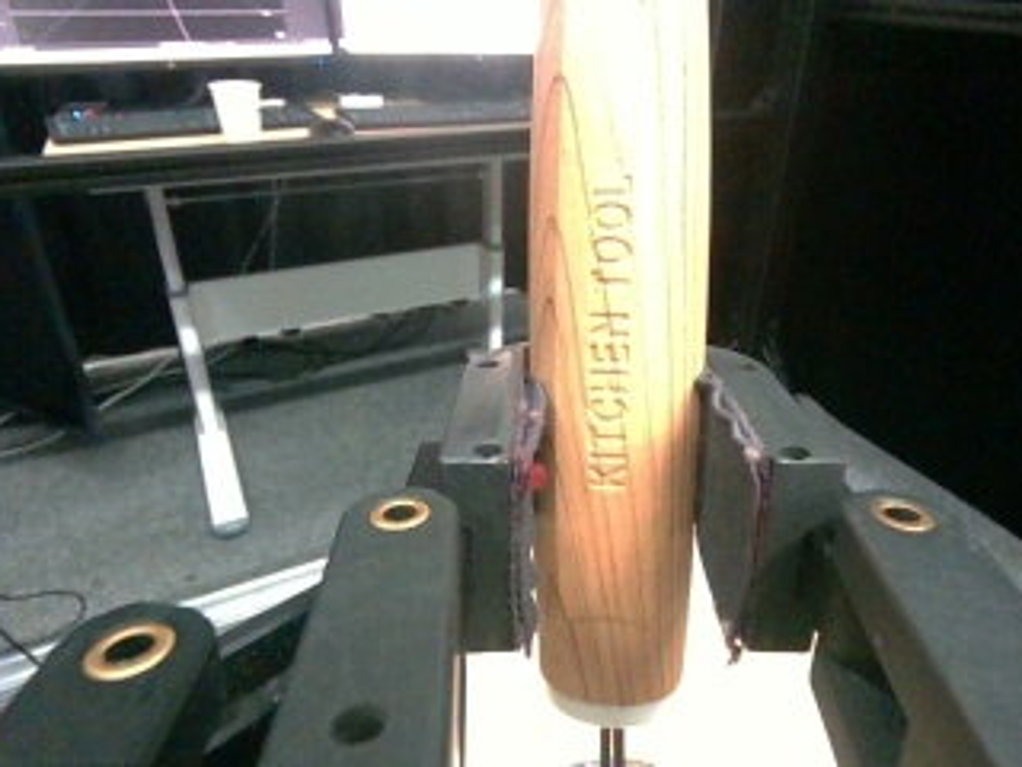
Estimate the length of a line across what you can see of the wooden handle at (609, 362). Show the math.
Physical size ≈ 2.4 cm
Edge pixels: (531, 362), (701, 362)
Apparent size = 701 − 531 = 170 px
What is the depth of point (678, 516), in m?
0.099
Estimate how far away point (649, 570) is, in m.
0.098
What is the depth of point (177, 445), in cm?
152.2
